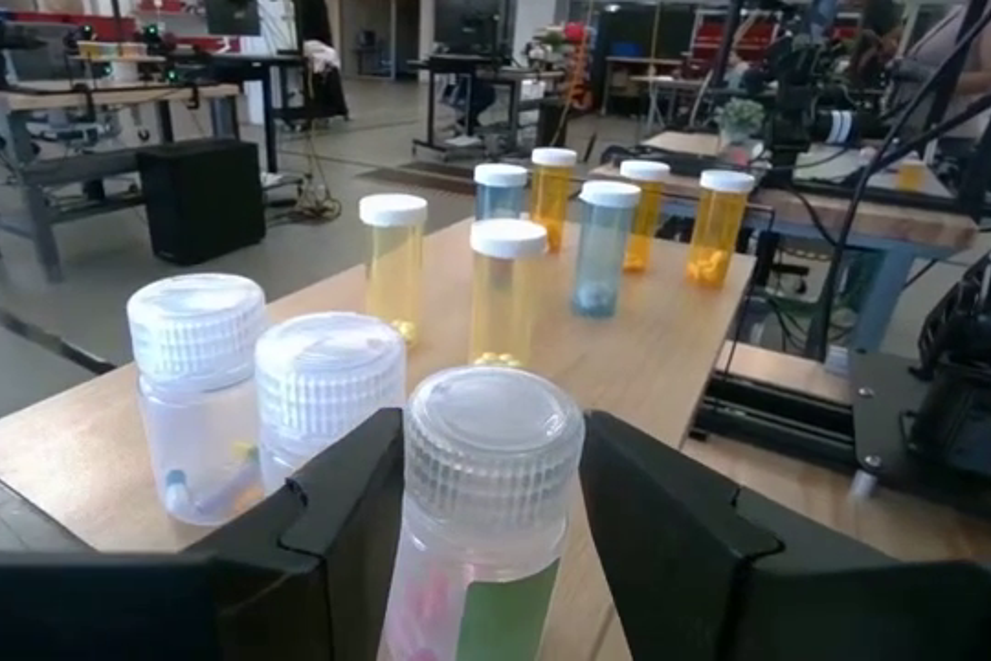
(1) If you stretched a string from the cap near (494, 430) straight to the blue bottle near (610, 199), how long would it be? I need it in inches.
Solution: It comes to 7.8 in.
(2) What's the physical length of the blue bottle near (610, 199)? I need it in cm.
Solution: It measures roughly 6.3 cm.
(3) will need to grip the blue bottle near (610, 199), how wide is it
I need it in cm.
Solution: About 2.2 cm across.
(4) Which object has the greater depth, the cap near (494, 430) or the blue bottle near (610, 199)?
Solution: Probably the blue bottle.
